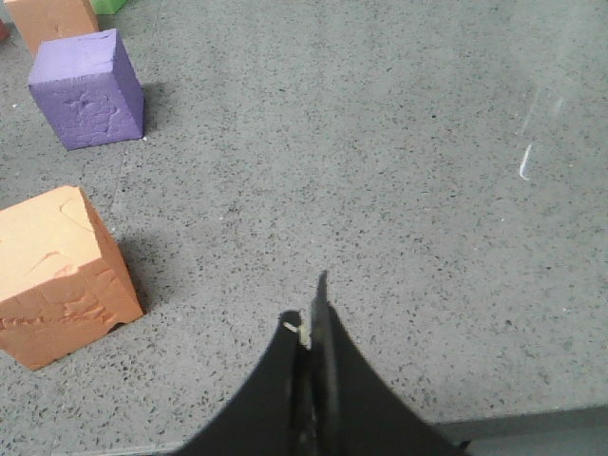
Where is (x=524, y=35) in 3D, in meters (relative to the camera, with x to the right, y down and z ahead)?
(0.198, -0.161, 0.418)

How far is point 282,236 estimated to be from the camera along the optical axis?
0.295m

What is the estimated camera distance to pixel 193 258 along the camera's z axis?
28.9cm

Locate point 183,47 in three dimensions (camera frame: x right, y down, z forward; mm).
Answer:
(-112, -161, 450)

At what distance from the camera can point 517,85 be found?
1.227ft

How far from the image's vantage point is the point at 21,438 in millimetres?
229

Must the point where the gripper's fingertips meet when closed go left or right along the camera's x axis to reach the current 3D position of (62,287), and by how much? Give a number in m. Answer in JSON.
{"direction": "left", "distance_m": 0.115}

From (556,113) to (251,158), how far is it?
22.8cm

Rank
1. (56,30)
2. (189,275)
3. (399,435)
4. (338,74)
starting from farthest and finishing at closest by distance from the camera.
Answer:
(56,30), (338,74), (189,275), (399,435)

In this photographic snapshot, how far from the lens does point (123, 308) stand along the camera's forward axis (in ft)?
0.829

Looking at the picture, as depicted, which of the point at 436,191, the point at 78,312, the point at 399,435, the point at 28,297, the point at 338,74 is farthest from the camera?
the point at 338,74

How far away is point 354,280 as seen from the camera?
0.887 ft

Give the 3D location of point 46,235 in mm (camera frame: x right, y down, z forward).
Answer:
(-125, 9, 232)

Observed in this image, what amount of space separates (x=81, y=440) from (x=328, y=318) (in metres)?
0.185

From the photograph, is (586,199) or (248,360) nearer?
(248,360)

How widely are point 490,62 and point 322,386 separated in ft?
1.259

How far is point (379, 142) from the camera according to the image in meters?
0.344

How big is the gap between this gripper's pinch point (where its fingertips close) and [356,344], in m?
0.136

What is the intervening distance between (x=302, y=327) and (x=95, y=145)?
31.7 cm

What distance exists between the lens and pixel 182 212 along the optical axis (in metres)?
0.315

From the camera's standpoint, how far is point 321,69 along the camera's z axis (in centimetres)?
41.0

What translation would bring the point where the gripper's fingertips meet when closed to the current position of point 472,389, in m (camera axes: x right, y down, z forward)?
(0.079, 0.051, 0.110)

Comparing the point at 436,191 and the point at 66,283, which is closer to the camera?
the point at 66,283

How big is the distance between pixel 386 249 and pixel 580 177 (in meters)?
0.141

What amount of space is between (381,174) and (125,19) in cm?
34.4

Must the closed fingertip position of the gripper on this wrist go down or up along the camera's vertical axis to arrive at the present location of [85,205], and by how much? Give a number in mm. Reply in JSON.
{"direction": "up", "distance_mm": 38}

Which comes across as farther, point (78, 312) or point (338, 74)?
point (338, 74)
